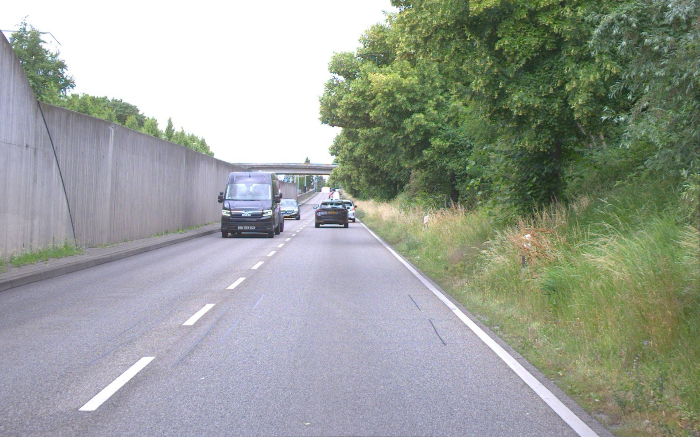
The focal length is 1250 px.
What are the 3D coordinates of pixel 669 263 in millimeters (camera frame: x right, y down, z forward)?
(3228, 490, 12549)

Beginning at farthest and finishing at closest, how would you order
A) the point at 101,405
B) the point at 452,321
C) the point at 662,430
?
the point at 452,321 → the point at 101,405 → the point at 662,430

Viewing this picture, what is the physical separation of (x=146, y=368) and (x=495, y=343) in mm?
3961

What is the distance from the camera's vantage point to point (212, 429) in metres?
8.33

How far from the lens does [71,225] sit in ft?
91.6

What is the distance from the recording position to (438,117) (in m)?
40.3

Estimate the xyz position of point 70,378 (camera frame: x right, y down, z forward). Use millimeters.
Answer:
(-2355, 1384, 10608)

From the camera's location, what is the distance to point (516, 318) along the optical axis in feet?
50.6

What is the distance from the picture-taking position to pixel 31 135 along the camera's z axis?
2440cm

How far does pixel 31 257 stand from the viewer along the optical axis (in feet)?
80.1

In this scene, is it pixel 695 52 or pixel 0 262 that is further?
pixel 0 262

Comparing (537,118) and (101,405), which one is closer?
(101,405)

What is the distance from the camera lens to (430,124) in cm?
4004

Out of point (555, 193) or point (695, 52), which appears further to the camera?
point (555, 193)

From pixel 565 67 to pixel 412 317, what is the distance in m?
7.24

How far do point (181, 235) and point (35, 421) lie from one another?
3452cm

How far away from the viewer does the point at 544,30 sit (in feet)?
70.6

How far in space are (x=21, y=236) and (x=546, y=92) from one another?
33.8ft

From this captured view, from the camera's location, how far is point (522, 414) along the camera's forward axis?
8969mm

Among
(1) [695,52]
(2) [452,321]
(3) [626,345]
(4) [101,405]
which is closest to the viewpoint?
(4) [101,405]

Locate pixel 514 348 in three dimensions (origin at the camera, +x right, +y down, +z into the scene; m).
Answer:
(1.71, 1.37, 12.76)

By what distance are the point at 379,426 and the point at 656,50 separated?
11573 mm

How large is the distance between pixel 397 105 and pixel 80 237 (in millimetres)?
14501
